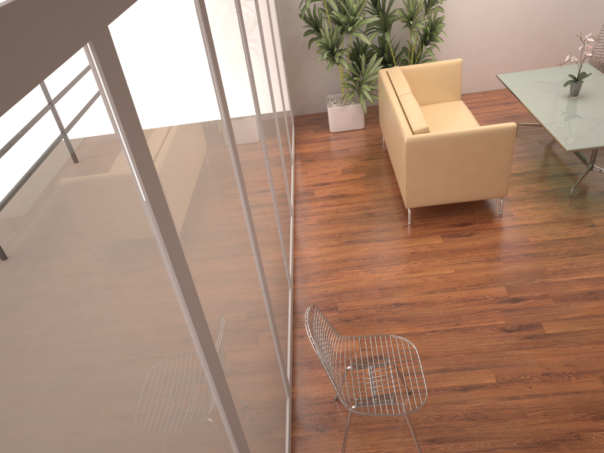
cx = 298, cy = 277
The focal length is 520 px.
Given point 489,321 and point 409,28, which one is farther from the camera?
point 409,28

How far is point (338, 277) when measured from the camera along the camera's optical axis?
4113 millimetres

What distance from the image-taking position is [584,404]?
2933 millimetres

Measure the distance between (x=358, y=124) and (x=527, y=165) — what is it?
6.68ft

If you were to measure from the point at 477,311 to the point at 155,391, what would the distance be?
300 centimetres

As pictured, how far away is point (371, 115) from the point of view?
6538 millimetres

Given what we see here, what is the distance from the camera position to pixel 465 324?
11.6ft

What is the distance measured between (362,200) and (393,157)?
0.49 metres

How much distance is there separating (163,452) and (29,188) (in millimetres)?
598

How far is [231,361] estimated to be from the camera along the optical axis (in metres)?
1.73

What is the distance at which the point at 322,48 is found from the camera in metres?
5.62

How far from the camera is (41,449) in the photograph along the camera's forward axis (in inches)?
25.4

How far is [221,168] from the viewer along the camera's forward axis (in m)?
1.89

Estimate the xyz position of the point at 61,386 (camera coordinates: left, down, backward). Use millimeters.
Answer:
(321, 147, -703)

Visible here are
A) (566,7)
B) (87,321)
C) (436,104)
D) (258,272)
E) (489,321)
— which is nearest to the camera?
(87,321)

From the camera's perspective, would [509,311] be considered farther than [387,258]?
No

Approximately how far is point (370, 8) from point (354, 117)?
1257mm

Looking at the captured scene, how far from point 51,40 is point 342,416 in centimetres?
268

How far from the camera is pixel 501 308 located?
11.9 feet

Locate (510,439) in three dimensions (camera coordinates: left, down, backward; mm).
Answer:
(-1153, 881, -2830)

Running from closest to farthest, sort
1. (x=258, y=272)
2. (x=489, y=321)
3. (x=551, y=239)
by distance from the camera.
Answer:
(x=258, y=272)
(x=489, y=321)
(x=551, y=239)

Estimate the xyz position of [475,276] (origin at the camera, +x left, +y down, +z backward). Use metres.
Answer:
(-1.33, 0.00, -3.90)

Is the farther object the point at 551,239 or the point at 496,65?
the point at 496,65
